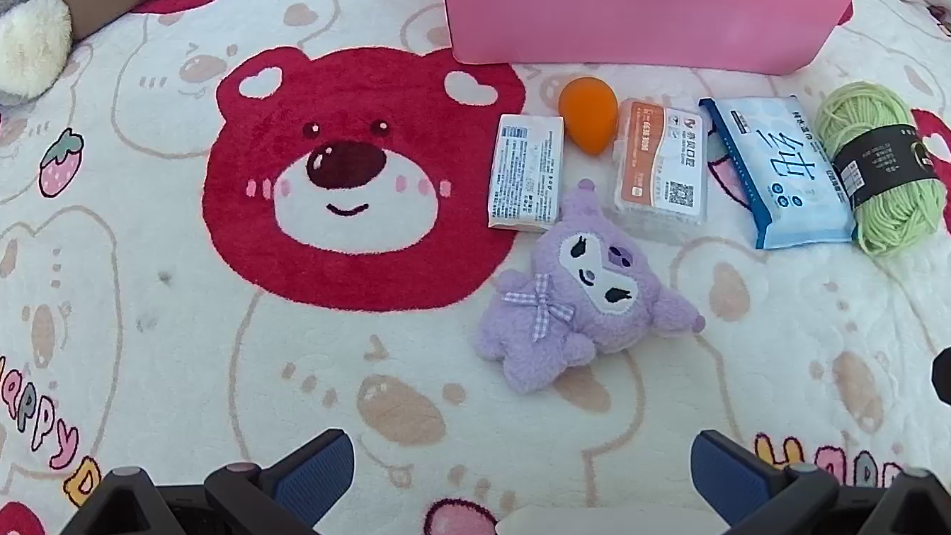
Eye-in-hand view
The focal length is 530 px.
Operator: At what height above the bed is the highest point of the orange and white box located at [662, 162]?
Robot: Approximately 27 mm
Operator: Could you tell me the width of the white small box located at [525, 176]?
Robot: Approximately 42 mm
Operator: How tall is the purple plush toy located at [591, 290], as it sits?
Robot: Approximately 33 mm
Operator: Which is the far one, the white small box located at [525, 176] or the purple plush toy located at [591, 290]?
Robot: The white small box
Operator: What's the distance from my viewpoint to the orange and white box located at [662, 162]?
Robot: Approximately 300 mm
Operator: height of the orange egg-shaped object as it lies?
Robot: Approximately 28 mm
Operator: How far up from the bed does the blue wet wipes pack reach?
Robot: Approximately 22 mm
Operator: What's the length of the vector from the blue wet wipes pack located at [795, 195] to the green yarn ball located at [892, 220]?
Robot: Approximately 70 mm
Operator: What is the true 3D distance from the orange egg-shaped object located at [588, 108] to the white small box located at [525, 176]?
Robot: Approximately 65 mm
